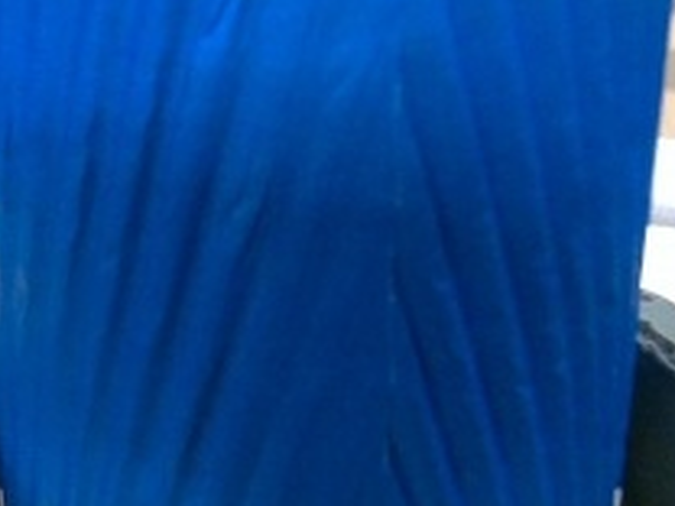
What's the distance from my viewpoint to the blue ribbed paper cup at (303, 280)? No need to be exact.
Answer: The distance from the camera to the blue ribbed paper cup at (303, 280) is 0.05 meters.
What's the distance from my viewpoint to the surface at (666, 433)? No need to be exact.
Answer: The distance from the camera to the surface at (666, 433) is 0.08 meters.
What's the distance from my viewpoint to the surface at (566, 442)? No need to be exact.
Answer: The distance from the camera to the surface at (566, 442) is 0.06 meters.
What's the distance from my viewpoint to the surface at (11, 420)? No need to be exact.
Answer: The distance from the camera to the surface at (11, 420) is 0.06 meters.
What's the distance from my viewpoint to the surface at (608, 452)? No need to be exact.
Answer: The distance from the camera to the surface at (608, 452) is 0.07 meters.
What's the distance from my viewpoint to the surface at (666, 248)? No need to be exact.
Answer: The distance from the camera to the surface at (666, 248) is 0.47 meters.
